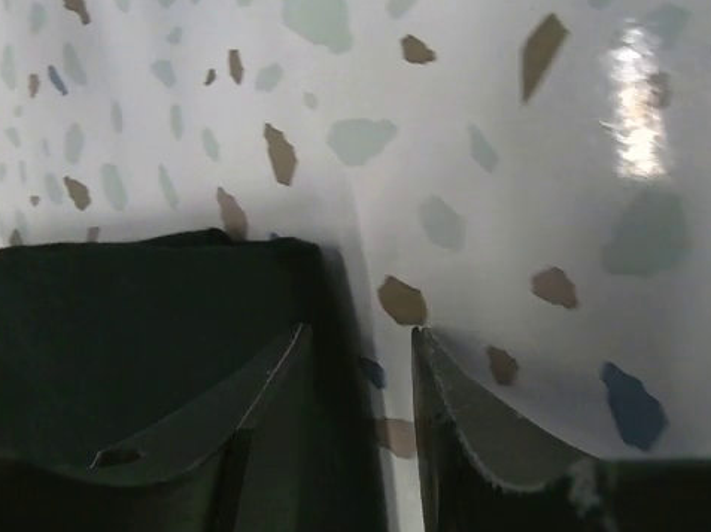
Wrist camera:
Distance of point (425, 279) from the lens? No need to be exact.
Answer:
Around 15 cm
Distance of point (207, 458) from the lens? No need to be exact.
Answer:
Around 7 cm
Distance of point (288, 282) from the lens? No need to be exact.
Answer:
Around 16 cm
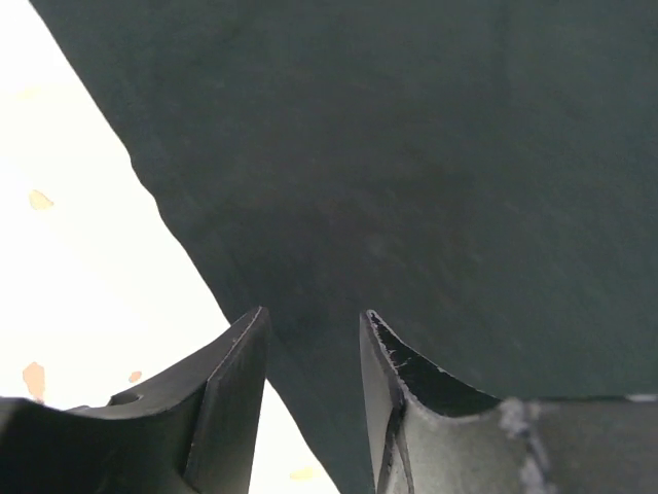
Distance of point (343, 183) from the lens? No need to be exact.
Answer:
Around 20 cm
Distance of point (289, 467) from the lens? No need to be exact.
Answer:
Around 22 cm
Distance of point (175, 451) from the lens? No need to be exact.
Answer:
Around 6 cm
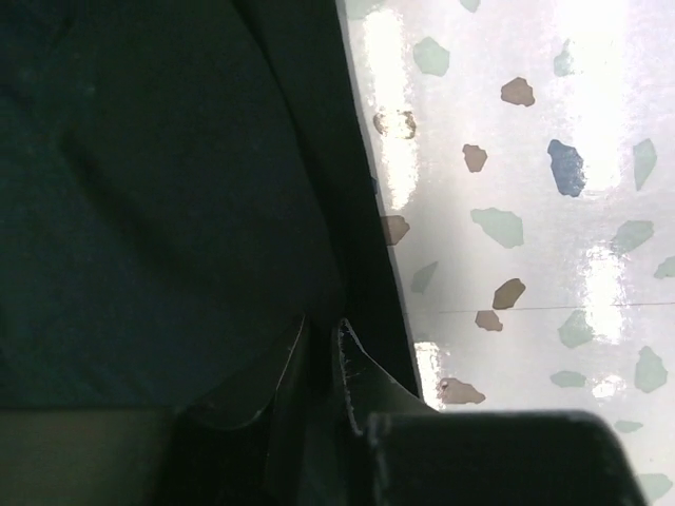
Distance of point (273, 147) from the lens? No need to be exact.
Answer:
Around 16 cm
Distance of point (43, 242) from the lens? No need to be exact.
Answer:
Around 21 cm
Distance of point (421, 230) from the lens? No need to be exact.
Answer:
Around 15 cm
